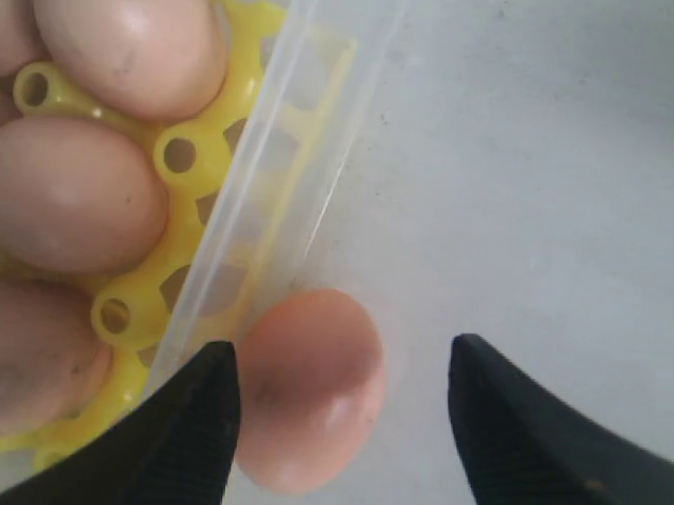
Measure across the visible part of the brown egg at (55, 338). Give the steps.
Physical size ≈ 3.7 cm
Edges: (55, 284), (55, 419)
Size in the image = 419 − 284 = 135 px
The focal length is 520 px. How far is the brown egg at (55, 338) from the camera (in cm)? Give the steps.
Depth = focal length × physical size / size in the image = 520 × 3.7 / 135 = 14.3 cm
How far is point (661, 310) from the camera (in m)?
0.155
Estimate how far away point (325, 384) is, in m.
0.132
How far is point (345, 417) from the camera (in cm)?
13.2
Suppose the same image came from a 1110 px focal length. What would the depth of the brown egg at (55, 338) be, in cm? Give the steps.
Depth = focal length × physical size / size in the image = 1110 × 3.7 / 135 = 30.4 cm
